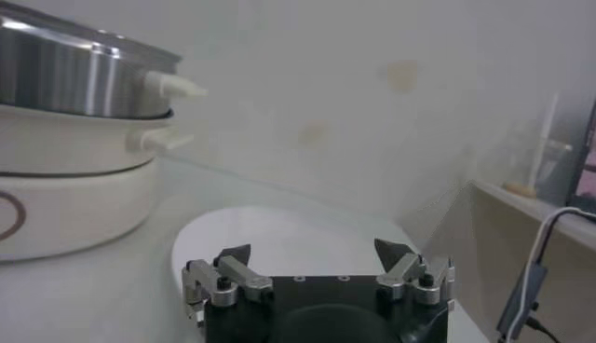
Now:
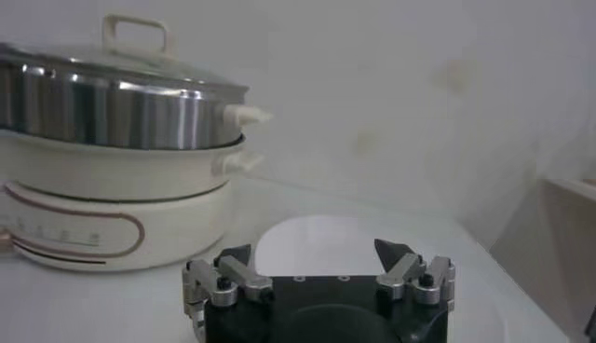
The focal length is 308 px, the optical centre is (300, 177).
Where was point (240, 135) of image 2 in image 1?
[168, 110]
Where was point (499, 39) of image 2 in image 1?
[443, 48]
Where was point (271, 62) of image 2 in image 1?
[218, 42]
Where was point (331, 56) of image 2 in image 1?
[282, 43]
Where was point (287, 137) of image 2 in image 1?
[230, 124]
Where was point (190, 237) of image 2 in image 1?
[98, 222]
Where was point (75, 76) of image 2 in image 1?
out of view
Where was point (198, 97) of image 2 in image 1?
[116, 56]
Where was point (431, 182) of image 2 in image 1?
[373, 181]
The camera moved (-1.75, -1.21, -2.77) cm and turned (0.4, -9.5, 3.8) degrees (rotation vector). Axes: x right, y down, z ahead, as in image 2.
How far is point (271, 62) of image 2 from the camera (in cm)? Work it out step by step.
Same point in image 1: (218, 42)
Lens distortion: small
Without the rotation = (218, 42) rotated by (-0.4, 9.5, -3.8) degrees = (263, 53)
Disparity in y = 53 - 62 = -9 px, too small to triangulate
Depth ≈ 70.1 cm
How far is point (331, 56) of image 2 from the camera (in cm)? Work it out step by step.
Same point in image 1: (282, 43)
Lens distortion: small
Without the rotation = (282, 43) rotated by (-0.4, 9.5, -3.8) degrees = (324, 45)
Disparity in y = 45 - 56 = -11 px
Pixels from centre = 45 - 177 = -132 px
Depth = (focal length × move down - pixels from centre × move ahead) / disparity = (308 × (-1.21) - (-132) × (-2.77)) / (-11) = (-372.68 - 365.64) / (-11) = -738.32 / (-11) = 67.1 cm
